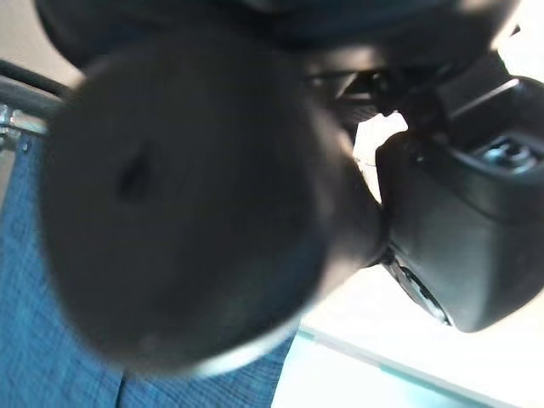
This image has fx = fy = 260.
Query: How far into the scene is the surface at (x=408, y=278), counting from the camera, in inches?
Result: About 3.7 in.
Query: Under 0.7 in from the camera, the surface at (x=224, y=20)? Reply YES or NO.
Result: NO.
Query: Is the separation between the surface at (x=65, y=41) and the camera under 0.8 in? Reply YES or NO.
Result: NO.
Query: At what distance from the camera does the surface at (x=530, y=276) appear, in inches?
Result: About 2.6 in.
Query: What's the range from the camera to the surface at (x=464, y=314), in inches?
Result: About 3.1 in.
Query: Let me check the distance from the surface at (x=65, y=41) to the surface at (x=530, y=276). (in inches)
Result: About 4.5 in.
